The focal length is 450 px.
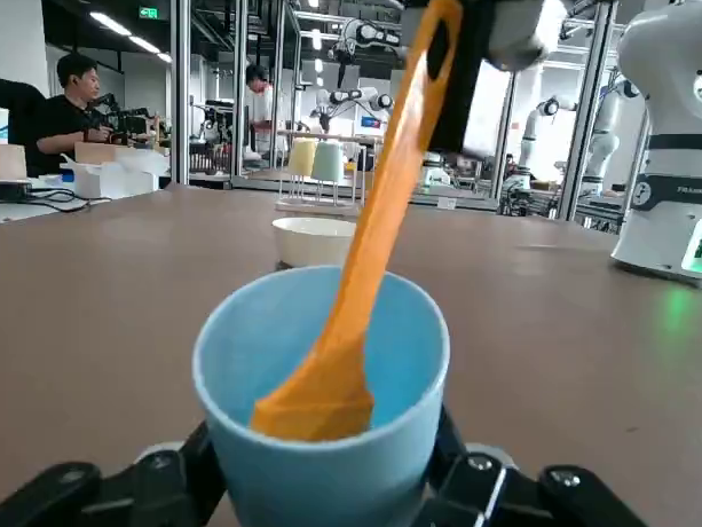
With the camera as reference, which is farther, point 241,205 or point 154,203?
point 241,205

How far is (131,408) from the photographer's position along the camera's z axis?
221 millimetres

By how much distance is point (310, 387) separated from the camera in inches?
4.56

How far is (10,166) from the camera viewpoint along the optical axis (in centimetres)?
116.5

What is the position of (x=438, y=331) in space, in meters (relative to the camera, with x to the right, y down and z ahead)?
(0.023, 0.018, 0.119)

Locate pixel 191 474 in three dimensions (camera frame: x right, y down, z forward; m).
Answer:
(-0.038, 0.051, 0.106)

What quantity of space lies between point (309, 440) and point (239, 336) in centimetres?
3.5

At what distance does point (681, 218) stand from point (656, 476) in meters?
0.572

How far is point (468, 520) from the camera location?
0.249ft

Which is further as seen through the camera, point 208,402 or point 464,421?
point 464,421

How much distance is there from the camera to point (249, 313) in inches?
5.12

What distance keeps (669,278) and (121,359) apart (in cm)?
72.1

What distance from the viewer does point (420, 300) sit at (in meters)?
0.130

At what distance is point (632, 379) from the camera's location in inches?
12.00

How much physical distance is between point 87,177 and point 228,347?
105.6cm

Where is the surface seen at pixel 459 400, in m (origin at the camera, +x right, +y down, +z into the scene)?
(0.064, 0.081, 0.259)

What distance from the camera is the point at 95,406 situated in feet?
0.726

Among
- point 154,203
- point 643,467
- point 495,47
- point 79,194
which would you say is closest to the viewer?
point 495,47

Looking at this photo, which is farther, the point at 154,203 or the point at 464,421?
the point at 154,203

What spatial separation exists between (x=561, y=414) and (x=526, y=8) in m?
0.216

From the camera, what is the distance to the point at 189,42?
48.83 inches

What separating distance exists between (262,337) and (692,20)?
0.761m

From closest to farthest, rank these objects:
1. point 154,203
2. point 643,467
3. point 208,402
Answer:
point 208,402 < point 643,467 < point 154,203
